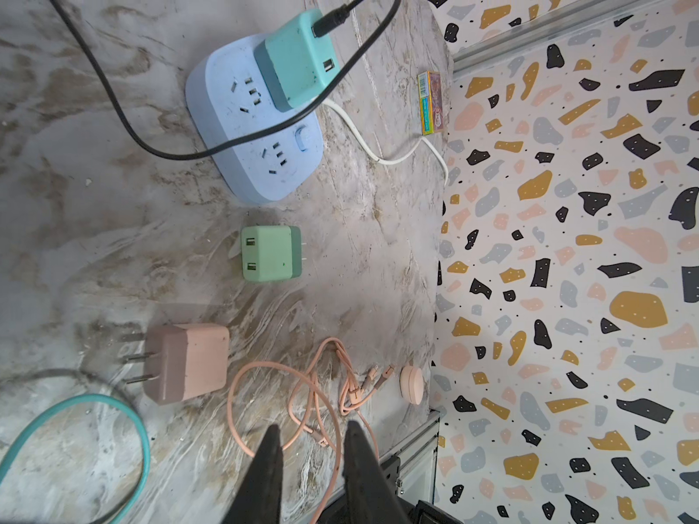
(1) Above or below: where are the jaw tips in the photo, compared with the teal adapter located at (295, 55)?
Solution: The jaw tips appear below the teal adapter located at (295, 55) in the photo.
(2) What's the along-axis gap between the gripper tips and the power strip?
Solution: That'd be 15.9 cm.
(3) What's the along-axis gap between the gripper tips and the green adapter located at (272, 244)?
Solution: That'd be 14.9 cm.
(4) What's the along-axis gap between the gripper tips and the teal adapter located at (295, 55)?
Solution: That'd be 16.0 cm.
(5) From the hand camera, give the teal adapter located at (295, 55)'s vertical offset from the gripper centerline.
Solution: 11.8 cm up relative to the gripper axis.
